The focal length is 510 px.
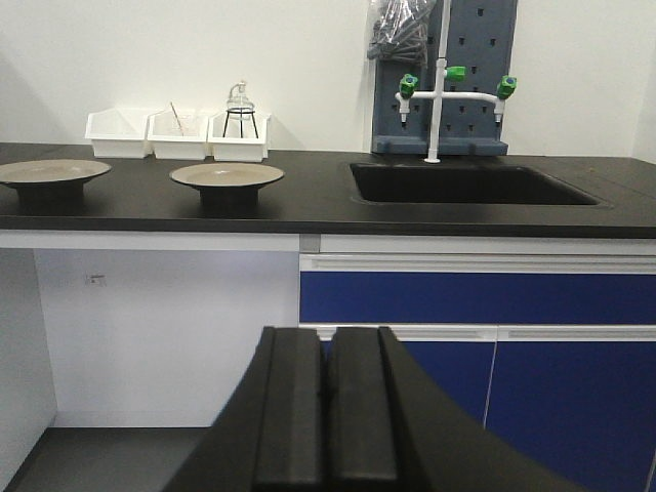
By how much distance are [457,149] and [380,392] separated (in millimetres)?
1497

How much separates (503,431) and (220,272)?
76.3 centimetres

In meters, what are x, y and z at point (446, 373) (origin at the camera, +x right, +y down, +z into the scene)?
(0.238, 0.290, 1.028)

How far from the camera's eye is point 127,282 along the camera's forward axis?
132.9 centimetres

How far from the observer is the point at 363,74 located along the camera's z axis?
1.550 metres

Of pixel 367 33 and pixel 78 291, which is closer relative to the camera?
pixel 78 291

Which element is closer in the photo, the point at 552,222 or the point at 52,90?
the point at 552,222

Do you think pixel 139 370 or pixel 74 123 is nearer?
pixel 139 370

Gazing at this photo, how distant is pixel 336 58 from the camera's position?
1534 mm

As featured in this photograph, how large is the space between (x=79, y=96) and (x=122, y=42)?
0.698 ft

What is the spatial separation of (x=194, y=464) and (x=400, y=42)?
1.492m

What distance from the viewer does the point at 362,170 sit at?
141.6cm

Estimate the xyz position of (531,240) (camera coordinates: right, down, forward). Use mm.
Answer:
(375, 20, 943)

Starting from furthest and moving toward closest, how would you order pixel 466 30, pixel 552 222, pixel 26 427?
1. pixel 466 30
2. pixel 26 427
3. pixel 552 222

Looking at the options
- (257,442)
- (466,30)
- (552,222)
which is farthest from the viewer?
(466,30)

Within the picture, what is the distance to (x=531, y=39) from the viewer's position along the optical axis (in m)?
1.549

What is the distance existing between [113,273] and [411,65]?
1.018 meters

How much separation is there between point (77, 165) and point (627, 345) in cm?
117.9

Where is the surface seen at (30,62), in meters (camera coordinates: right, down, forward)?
(-0.875, -0.494, 1.510)

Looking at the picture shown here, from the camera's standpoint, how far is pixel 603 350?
3.362 feet

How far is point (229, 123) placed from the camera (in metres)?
1.450

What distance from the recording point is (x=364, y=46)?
5.007 feet

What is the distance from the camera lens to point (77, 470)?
1.311 metres
